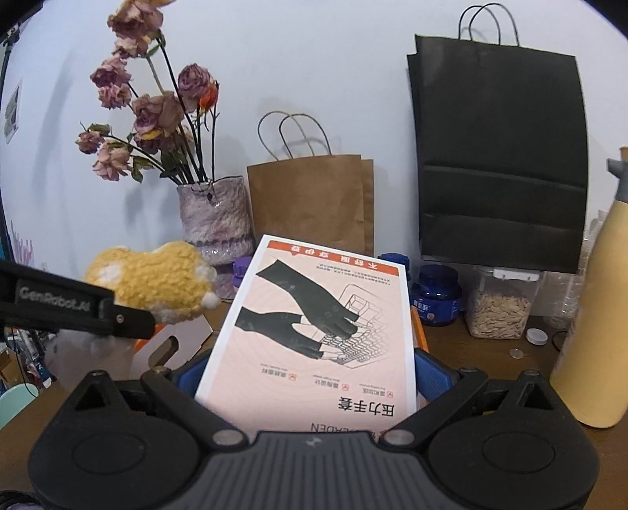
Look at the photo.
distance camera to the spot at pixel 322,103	43.6 centimeters
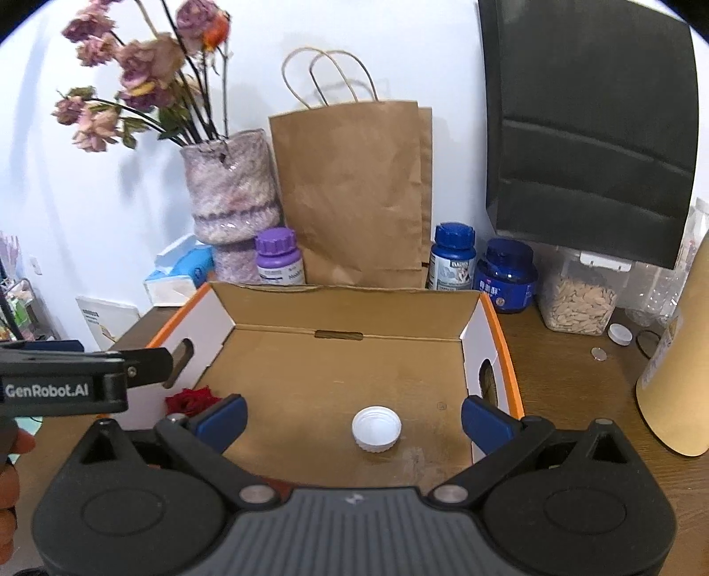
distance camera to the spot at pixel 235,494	5.5 centimeters
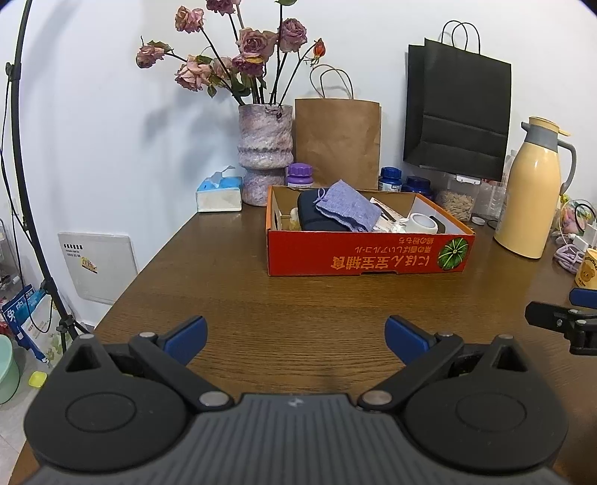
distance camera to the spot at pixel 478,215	70.6 centimeters
